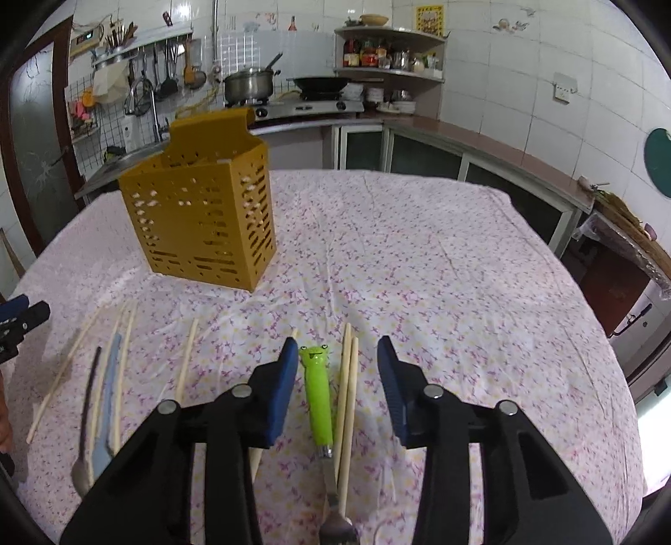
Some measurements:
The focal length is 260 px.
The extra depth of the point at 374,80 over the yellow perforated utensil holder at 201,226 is 108.8 centimeters.
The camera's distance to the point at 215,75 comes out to 97.6 centimeters.
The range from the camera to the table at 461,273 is 27.0 centimeters.
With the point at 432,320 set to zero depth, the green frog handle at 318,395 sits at -5.9 centimeters.
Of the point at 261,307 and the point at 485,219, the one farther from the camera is the point at 485,219.
